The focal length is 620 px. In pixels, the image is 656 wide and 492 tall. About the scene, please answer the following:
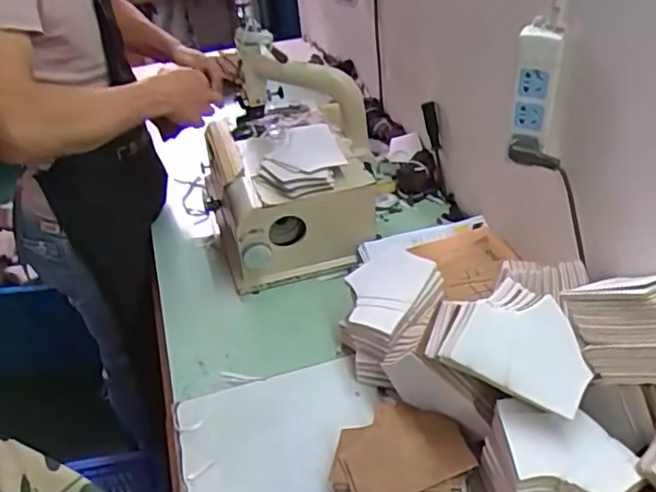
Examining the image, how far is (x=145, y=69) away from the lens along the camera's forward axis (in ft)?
3.878

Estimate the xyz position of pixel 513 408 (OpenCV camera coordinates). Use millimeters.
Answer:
(190, 166, 634)

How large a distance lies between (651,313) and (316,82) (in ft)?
2.032

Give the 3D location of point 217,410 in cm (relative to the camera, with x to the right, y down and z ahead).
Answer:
(-14.0, 20.8, 78.6)

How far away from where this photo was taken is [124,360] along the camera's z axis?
1204 mm

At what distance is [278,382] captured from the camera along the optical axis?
823 mm

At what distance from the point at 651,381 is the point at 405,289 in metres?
0.299

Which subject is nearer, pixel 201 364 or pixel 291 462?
pixel 291 462

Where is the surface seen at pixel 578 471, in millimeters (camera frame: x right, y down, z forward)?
(233, 210, 580)

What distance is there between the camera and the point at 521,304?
65.8 cm

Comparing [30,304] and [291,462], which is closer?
[291,462]

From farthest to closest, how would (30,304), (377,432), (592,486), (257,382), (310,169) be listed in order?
(30,304) > (310,169) > (257,382) > (377,432) > (592,486)

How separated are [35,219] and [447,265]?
0.661 metres

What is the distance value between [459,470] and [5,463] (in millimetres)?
470

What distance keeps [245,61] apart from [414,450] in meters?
0.661

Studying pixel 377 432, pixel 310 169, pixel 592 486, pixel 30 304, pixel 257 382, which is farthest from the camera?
pixel 30 304

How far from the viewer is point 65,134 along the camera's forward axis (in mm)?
770

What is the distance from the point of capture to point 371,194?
944 mm

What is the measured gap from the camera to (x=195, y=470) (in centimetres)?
72.1

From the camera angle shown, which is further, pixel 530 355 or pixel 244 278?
pixel 244 278

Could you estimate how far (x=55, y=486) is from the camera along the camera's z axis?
0.317 m

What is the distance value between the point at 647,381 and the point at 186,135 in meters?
0.933

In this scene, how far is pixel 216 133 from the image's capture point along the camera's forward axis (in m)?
1.079
